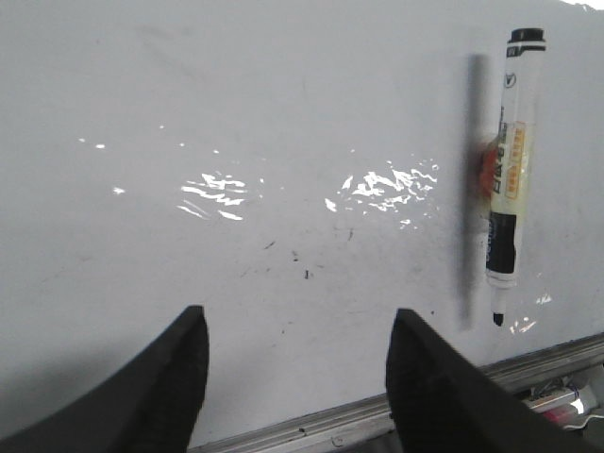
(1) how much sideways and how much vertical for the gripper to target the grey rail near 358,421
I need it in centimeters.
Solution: To line the gripper up with the grey rail near 358,421, it should move 3 cm to the right and 10 cm down.
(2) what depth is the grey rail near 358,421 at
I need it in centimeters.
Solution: The range from the camera to the grey rail near 358,421 is 22 cm.
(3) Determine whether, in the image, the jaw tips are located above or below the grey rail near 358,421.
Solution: The jaw tips appear above the grey rail near 358,421 in the image.
